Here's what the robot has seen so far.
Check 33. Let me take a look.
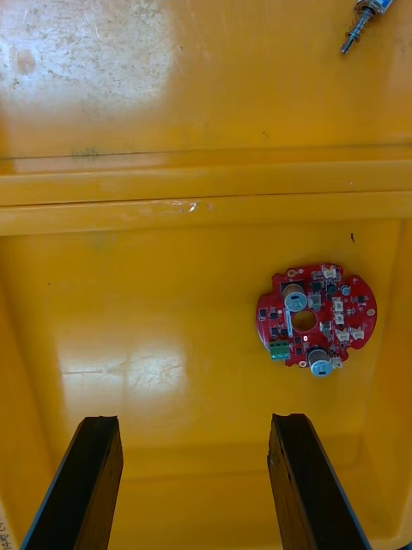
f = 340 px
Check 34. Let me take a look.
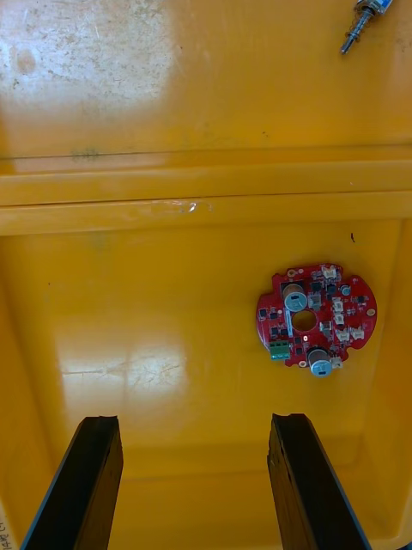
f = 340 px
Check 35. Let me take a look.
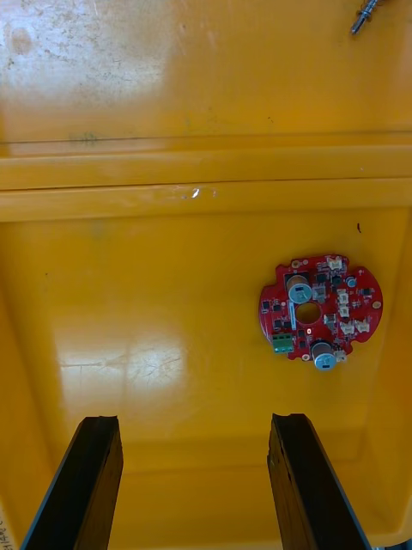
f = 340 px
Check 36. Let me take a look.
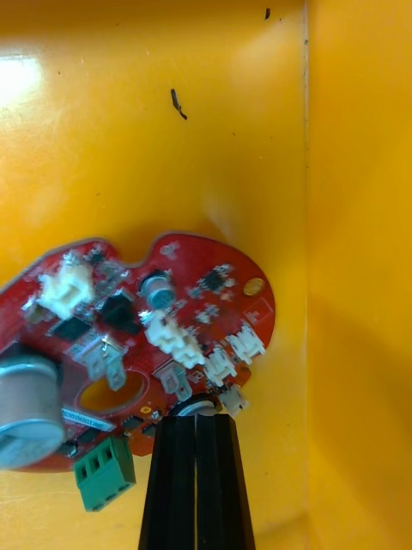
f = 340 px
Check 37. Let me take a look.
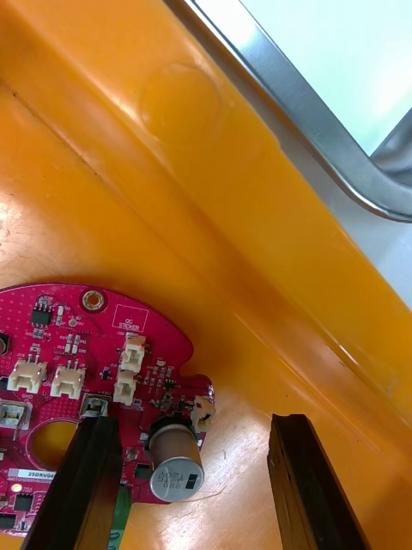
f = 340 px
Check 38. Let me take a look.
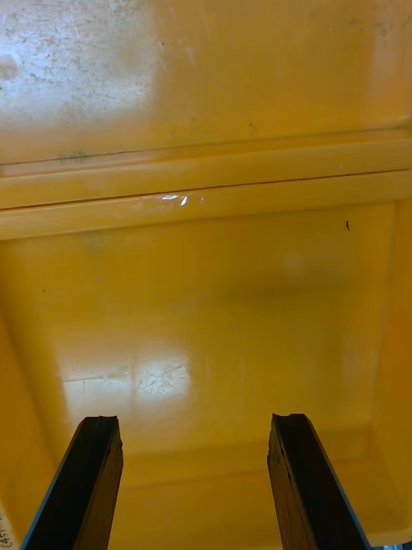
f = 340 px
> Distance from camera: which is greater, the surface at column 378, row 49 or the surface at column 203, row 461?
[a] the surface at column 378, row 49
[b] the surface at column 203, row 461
b
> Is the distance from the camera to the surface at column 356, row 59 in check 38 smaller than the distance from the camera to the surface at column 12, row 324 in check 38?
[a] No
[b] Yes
b
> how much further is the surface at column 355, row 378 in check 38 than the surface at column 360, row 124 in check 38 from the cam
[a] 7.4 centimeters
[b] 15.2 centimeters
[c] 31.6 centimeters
a
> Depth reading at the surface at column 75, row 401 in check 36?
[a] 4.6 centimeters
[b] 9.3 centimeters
b
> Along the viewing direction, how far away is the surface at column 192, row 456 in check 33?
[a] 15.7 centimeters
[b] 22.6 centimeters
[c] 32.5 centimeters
c
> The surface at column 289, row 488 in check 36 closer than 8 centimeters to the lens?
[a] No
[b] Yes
a
